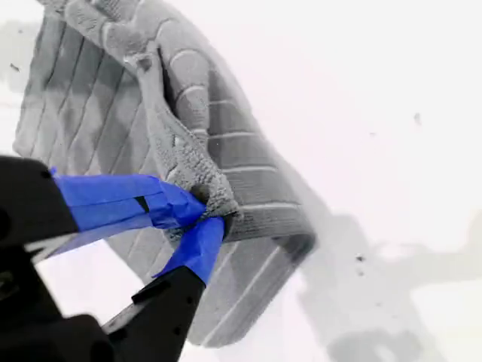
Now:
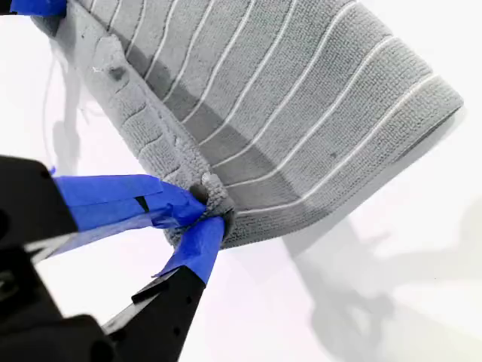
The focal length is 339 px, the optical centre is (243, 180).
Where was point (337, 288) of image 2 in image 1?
out of view
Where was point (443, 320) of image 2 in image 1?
out of view
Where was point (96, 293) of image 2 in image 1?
out of view
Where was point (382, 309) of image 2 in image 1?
out of view
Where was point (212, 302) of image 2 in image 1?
out of view
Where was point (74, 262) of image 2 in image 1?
out of view
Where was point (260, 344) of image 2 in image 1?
out of view
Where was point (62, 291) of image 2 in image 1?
out of view
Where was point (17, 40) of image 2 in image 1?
out of view
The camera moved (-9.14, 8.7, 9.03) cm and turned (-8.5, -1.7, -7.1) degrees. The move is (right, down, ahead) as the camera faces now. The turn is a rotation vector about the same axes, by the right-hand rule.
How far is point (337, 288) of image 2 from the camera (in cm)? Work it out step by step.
Same point in image 1: out of view, so can't triangulate
Estimated depth ~ 18.5 cm
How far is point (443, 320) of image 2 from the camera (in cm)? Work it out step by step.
Same point in image 1: out of view, so can't triangulate
Estimated depth ~ 16.2 cm
